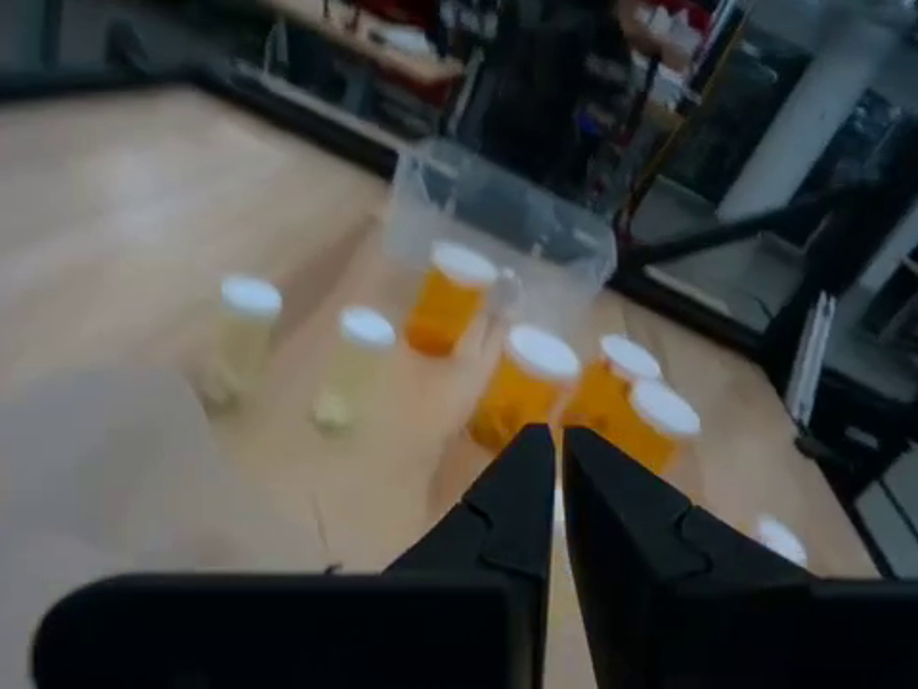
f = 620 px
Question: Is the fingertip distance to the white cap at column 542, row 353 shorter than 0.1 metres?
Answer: no

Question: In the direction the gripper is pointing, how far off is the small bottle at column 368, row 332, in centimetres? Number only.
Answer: 18.6

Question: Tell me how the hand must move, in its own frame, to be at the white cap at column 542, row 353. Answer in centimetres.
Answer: right by 0.9; down by 6.6; forward by 23.5

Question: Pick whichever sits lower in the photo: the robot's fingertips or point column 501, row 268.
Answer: the robot's fingertips

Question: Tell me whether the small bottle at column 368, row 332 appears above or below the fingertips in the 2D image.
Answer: above

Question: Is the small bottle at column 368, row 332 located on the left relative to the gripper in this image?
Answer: yes

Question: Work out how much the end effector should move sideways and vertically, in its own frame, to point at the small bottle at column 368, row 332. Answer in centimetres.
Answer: left by 7.7; down by 3.8

